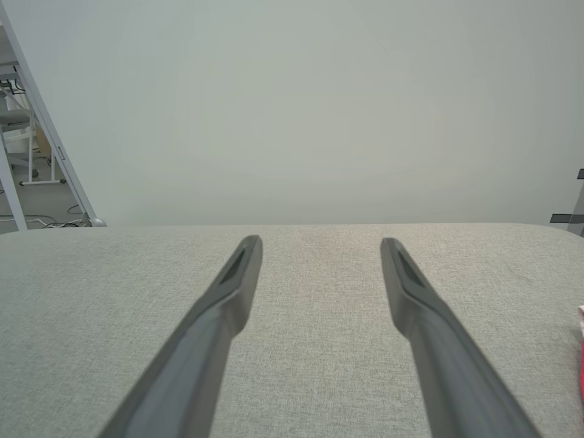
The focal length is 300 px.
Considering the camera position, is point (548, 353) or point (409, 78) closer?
point (548, 353)

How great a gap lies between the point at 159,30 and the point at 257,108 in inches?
9.20

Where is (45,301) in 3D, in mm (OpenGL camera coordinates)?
(-293, -98, -362)

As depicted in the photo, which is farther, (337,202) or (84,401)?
(337,202)

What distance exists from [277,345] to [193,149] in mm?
546

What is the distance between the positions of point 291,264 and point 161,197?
54.7 centimetres

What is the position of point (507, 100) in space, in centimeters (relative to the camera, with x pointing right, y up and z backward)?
(36.9, 20.5, -48.2)

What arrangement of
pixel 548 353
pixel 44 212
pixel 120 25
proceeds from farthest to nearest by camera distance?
pixel 44 212, pixel 120 25, pixel 548 353

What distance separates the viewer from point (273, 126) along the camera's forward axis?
24.24 inches

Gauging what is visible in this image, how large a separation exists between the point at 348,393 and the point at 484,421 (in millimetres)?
195

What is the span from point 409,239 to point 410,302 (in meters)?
0.354

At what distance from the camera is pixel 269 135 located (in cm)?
62.8

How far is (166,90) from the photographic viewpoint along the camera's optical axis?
63.5 cm

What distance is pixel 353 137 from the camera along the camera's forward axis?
58.4 centimetres

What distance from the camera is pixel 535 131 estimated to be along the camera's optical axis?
1.617 ft

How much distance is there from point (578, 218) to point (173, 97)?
863mm

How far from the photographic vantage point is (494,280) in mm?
310

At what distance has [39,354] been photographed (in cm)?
28.9

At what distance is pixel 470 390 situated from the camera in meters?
0.055

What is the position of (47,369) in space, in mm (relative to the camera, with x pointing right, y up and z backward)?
(-220, -136, -272)

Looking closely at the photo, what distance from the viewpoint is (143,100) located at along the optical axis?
0.659m

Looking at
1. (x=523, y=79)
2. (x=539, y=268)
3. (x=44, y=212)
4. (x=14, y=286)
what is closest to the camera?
(x=539, y=268)

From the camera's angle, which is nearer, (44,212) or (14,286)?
(14,286)
